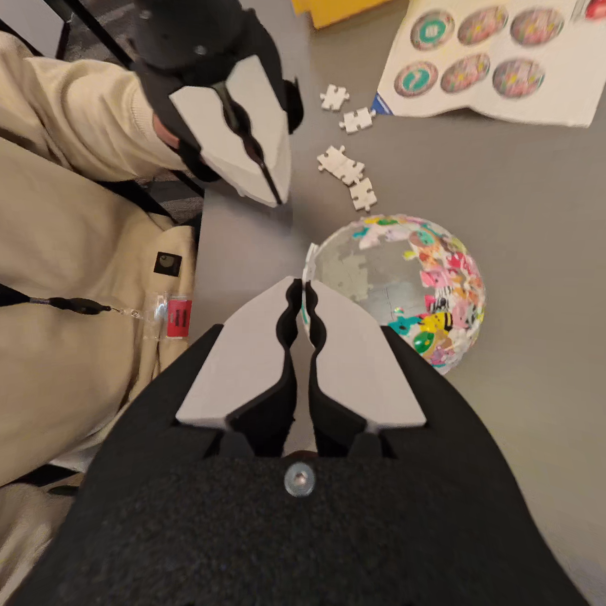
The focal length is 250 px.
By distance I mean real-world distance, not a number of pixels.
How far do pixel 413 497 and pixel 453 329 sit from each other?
11.5 centimetres

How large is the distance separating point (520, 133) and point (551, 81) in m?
0.057

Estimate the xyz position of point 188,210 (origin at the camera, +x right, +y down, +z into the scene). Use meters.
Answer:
(-0.611, -0.495, 1.354)

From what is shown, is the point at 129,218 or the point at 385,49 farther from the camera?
the point at 129,218

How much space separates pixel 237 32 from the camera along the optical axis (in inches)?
6.37

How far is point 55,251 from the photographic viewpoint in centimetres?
29.9

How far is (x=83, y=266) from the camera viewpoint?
1.079 ft

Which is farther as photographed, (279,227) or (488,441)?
(279,227)

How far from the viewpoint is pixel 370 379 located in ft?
0.243

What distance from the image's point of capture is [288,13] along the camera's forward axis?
0.365 m

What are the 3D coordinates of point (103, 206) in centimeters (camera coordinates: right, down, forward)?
(-28.2, -13.6, 35.8)

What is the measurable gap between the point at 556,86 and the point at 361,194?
0.663ft

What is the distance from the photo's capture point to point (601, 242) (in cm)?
21.7

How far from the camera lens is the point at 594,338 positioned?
8.21 inches

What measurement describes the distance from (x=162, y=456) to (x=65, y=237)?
0.381 metres

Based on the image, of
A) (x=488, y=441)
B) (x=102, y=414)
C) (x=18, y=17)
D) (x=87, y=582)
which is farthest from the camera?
(x=18, y=17)

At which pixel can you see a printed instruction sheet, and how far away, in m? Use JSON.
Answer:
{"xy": [492, 65], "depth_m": 0.259}

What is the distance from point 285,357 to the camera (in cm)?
8.0
